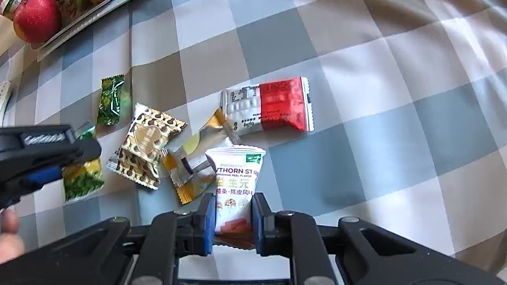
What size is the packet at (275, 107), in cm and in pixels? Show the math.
Real span ≈ 7.2 cm
Edge pixels: (224, 114), (310, 103)
Apparent span = √((310 - 224)² + (114 - 103)²) = 87 px
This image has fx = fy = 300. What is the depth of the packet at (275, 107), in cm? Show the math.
Distance from the camera = focal length × real span / apparent span = 300 × 7.2 / 87 = 24.8 cm
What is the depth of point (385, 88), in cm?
21.7
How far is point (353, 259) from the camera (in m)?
0.071
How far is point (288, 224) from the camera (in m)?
0.092
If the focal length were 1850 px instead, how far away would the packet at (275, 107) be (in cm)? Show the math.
Distance from the camera = focal length × real span / apparent span = 1850 × 7.2 / 87 = 153.1 cm
